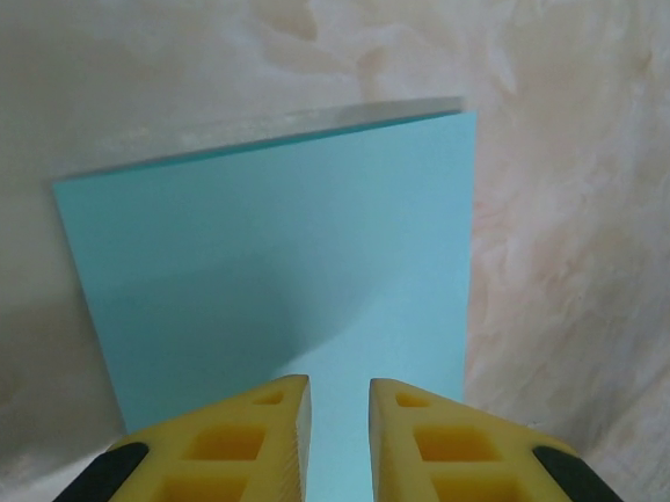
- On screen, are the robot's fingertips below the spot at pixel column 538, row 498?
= no
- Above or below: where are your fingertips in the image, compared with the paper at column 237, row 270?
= below
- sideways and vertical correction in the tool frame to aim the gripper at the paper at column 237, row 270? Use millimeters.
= left: 22 and up: 23
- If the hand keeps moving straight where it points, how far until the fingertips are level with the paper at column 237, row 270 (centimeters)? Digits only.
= 1.4
